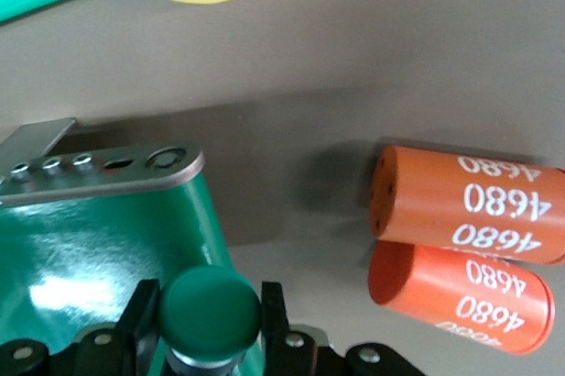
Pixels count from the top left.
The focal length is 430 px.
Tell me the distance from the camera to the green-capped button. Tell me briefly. Somewhere near 142 millimetres.
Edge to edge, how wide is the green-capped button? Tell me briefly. 34 millimetres or so.
